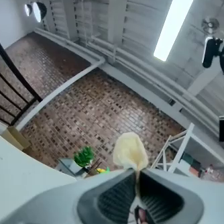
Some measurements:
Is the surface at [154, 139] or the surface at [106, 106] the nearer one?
The surface at [154, 139]

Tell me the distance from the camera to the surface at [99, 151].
Around 1.45 m

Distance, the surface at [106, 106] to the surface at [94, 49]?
Around 1.72 m

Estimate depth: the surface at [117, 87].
Around 2.00 m

